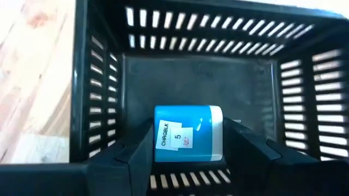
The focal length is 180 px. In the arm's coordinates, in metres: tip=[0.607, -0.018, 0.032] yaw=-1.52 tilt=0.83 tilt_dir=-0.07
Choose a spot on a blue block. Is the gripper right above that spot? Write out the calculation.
Blue block: pixel (187, 133)
Where the gripper would land: (190, 126)
Offset right in the picture ≈ -0.005 m
Offset up in the picture ≈ -0.008 m
Picture right, in the arm's axes = (cos(yaw), sin(yaw)) = (cos(-1.52), sin(-1.52)) = (0.051, -0.999)
Picture up, in the arm's axes = (-sin(yaw), cos(yaw)) = (0.999, 0.051)
Move = offset right × picture right + offset up × picture up = -0.005 × (0.051, -0.999) + (-0.008) × (0.999, 0.051) = (-0.008, 0.005) m
Goal = tip + move = (0.607, -0.018) + (-0.008, 0.005) = (0.599, -0.013) m
Distance to move = √((-0.008)² + 0.005²) = 0.009 m
Lined up (within 0.02 m)? 0.009 < 0.02, so yes
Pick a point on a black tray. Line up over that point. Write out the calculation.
Black tray: pixel (98, 81)
Where the gripper would land: (190, 126)
Offset right in the picture ≈ -0.056 m
Offset up in the picture ≈ 0.022 m
Picture right, in the arm's axes = (cos(yaw), sin(yaw)) = (cos(-1.52), sin(-1.52)) = (0.051, -0.999)
Picture up, in the arm's axes = (-sin(yaw), cos(yaw)) = (0.999, 0.051)
Move = offset right × picture right + offset up × picture up = -0.056 × (0.051, -0.999) + 0.022 × (0.999, 0.051) = (0.019, 0.057) m
Goal = tip + move = (0.607, -0.018) + (0.019, 0.057) = (0.626, 0.039) m
Distance to move = √(0.019² + 0.057²) = 0.060 m
Lined up to begin with (within 0.02 m)? 0.060 ≥ 0.02, so no
